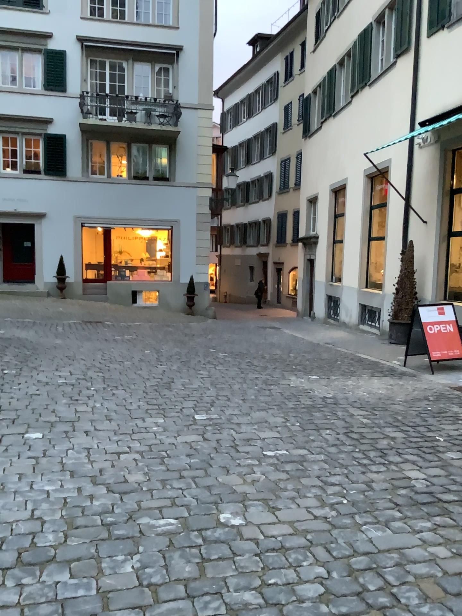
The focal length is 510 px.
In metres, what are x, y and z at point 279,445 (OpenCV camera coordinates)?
(0.37, 1.07, 3.82)

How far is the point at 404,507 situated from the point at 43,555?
1.89m

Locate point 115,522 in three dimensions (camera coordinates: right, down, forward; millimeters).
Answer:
(-563, 1085, 2521)

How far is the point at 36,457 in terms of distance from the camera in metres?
3.26

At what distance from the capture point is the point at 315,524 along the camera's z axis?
262 centimetres

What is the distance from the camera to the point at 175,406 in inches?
185

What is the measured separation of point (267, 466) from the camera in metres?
3.38

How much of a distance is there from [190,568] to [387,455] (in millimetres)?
2009

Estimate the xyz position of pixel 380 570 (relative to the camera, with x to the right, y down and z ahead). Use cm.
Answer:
(66, 118, 226)

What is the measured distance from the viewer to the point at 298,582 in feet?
7.02

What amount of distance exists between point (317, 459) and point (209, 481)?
0.87 metres

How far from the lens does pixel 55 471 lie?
3064 millimetres

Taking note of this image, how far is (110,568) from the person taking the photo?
2.15 m

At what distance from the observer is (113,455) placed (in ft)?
11.2

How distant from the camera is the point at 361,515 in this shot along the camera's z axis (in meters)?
2.75
